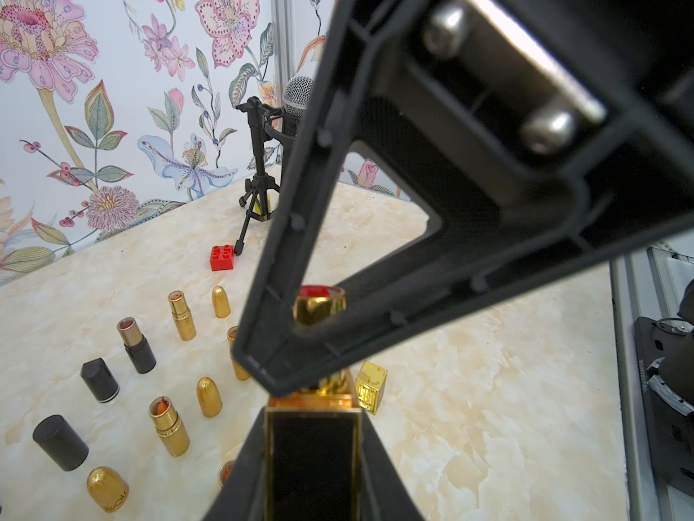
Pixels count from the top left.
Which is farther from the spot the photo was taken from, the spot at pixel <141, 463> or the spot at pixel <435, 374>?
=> spot at pixel <435, 374>
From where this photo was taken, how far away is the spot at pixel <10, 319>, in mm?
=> 344
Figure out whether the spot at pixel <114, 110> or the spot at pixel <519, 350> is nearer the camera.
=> spot at pixel <519, 350>
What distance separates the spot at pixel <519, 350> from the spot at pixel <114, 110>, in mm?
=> 687
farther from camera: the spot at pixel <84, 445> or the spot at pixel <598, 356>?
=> spot at pixel <598, 356>
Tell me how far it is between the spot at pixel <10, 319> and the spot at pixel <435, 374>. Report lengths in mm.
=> 526
